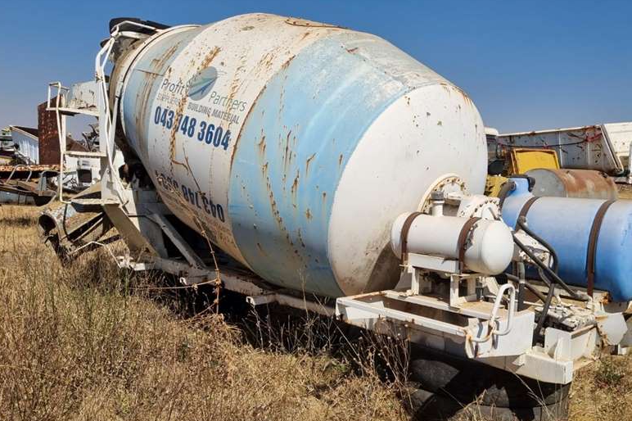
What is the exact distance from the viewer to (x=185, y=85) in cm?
440

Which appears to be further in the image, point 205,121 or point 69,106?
point 69,106

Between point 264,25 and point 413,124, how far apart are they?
1.55 meters

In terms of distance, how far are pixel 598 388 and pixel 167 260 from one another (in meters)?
3.62

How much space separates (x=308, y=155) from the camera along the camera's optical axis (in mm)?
3531

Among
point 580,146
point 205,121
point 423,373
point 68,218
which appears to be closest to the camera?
point 423,373

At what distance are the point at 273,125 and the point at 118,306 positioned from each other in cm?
169

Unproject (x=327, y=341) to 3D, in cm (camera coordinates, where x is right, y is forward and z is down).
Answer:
(9, 435, 101)

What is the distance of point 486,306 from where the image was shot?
3.24 meters

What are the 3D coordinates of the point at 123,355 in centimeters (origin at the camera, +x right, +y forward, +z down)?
(-120, 353, 90)

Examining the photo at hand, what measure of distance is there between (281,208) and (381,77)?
1064 millimetres

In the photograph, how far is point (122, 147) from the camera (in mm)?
5396

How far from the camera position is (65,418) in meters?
2.80

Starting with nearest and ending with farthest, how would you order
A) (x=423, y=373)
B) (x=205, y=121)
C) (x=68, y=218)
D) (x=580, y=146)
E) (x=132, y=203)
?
1. (x=423, y=373)
2. (x=205, y=121)
3. (x=132, y=203)
4. (x=68, y=218)
5. (x=580, y=146)

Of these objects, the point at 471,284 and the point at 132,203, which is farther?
the point at 132,203

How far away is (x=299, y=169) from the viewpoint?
11.6 feet

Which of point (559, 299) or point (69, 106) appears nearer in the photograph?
point (559, 299)

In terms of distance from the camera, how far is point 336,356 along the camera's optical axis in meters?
4.21

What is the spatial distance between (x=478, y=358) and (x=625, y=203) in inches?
62.9

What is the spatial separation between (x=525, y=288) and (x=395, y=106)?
1.57m

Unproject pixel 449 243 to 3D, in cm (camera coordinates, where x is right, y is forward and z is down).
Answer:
(73, 312, 18)

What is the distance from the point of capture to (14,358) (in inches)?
125

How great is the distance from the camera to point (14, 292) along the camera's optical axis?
410 centimetres
